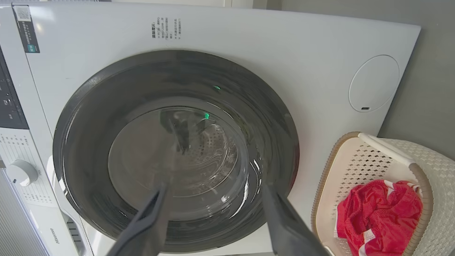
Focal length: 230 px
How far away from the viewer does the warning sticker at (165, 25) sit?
0.356 metres
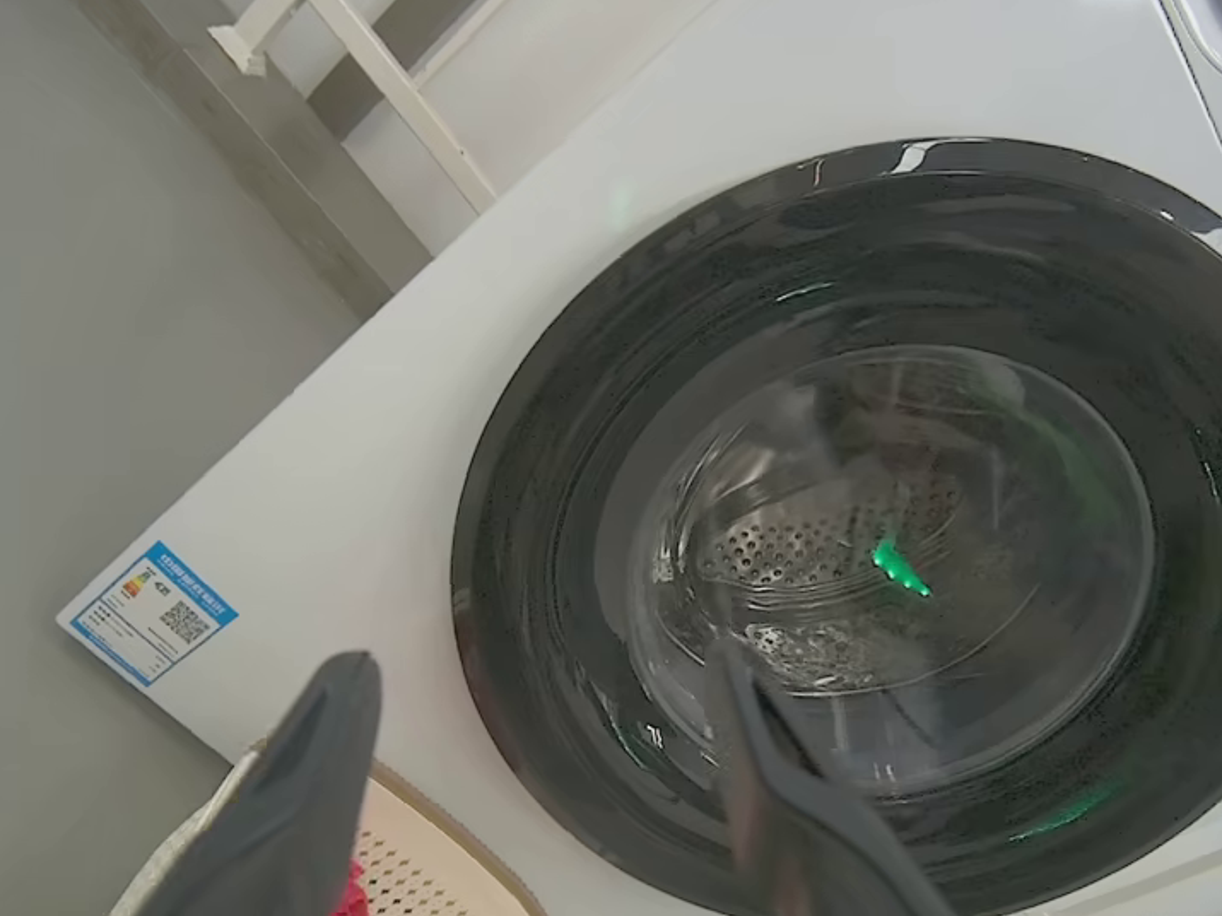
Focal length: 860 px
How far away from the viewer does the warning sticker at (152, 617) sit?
0.547 metres
